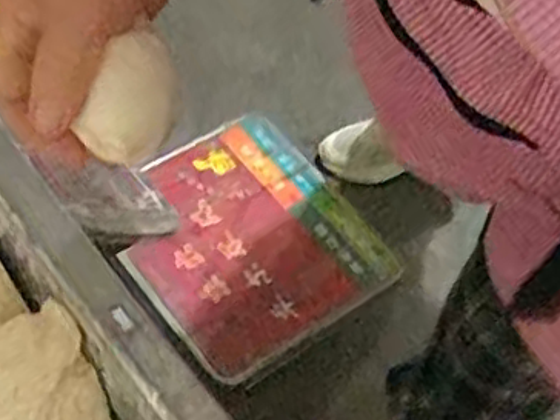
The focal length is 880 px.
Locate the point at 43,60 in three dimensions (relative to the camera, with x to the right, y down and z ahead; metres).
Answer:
(-0.095, -0.060, 0.351)

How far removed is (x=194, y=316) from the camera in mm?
1058

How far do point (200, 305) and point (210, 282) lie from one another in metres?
0.035

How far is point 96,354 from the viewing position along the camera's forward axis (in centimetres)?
51.4

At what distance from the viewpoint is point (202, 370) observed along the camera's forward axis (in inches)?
39.38

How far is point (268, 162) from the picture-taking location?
1202 millimetres

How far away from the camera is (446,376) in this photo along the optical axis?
2.373 ft

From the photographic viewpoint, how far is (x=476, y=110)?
1.561 feet

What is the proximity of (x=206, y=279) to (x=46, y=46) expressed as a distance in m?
0.754

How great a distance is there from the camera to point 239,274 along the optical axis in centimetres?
109.9

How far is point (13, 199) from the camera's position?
558 millimetres

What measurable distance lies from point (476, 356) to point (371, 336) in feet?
1.738

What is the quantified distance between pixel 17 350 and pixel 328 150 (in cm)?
87.1

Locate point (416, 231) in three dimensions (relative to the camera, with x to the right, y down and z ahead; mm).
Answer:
(200, 32, 1299)

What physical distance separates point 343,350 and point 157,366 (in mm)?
705

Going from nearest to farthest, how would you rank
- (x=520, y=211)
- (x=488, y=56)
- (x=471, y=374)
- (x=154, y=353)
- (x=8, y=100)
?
1. (x=8, y=100)
2. (x=488, y=56)
3. (x=154, y=353)
4. (x=520, y=211)
5. (x=471, y=374)

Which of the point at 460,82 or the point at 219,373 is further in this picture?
the point at 219,373

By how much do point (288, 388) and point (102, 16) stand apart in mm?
849

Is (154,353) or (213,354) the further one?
(213,354)

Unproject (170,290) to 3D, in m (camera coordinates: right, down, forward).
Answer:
(-0.135, 0.098, 1.066)

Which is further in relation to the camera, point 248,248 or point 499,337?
point 248,248

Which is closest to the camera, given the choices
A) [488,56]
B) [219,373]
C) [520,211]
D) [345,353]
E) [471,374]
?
[488,56]

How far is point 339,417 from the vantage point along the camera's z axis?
1177mm
